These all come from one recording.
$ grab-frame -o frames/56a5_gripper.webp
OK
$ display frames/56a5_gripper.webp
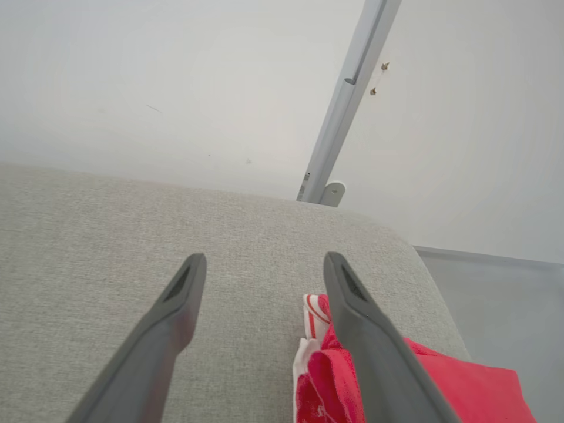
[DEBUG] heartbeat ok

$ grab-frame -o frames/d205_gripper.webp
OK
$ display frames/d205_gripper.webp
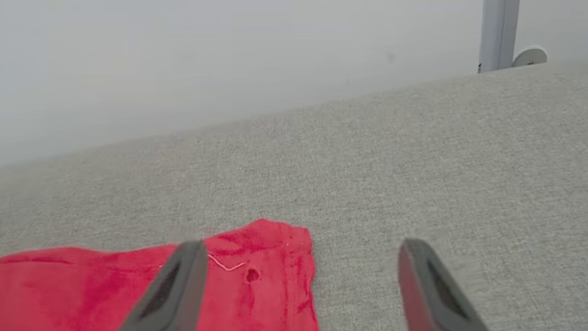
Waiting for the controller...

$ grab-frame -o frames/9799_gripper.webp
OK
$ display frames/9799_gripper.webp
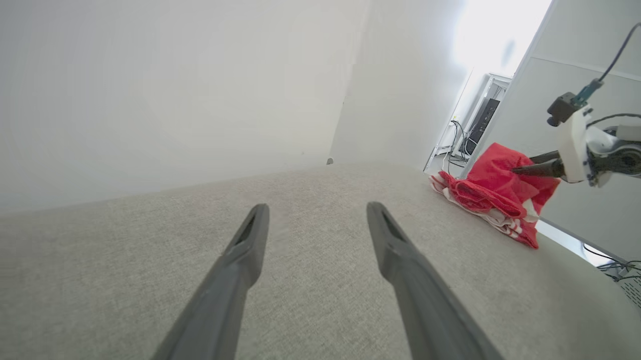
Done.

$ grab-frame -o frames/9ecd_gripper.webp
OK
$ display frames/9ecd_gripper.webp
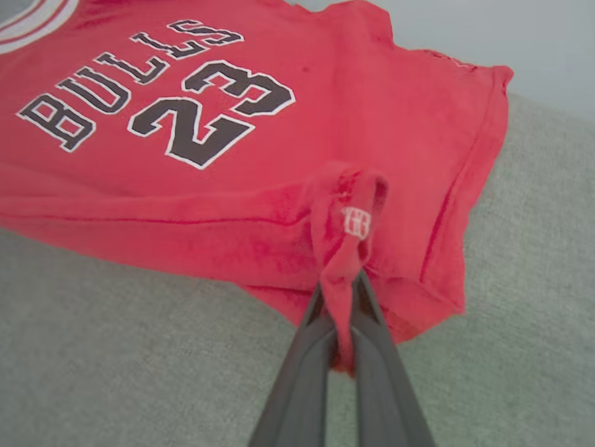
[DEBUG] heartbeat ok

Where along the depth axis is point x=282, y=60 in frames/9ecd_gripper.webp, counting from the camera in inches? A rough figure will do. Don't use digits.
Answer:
Nine inches
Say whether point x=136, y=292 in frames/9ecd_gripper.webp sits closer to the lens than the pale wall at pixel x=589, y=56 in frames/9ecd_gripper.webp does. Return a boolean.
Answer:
True
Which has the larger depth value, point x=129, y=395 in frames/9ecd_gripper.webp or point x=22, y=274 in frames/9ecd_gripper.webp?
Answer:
Point x=22, y=274 in frames/9ecd_gripper.webp
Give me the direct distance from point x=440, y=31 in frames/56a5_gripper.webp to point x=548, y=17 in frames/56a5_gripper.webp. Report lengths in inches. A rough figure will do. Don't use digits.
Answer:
Seven inches
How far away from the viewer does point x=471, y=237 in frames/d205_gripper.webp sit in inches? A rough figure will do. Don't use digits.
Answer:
Ten inches
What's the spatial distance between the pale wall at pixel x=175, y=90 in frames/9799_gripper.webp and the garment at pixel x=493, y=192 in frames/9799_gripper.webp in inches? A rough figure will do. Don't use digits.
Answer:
Twenty inches
